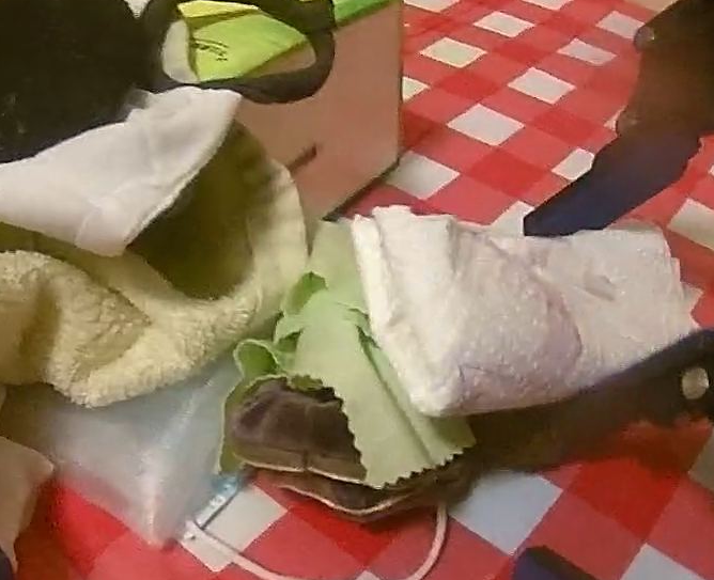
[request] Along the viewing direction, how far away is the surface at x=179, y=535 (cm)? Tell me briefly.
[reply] About 20.1 cm.
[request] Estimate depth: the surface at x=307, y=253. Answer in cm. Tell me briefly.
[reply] Approximately 21.8 cm.
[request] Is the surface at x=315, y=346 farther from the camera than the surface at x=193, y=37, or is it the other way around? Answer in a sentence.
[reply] The surface at x=193, y=37, it's more distant.
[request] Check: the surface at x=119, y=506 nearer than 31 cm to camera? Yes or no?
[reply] yes
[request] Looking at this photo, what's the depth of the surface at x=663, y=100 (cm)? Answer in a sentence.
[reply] The depth is 20.0 cm.
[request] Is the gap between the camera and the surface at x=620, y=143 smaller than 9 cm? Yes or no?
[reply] no
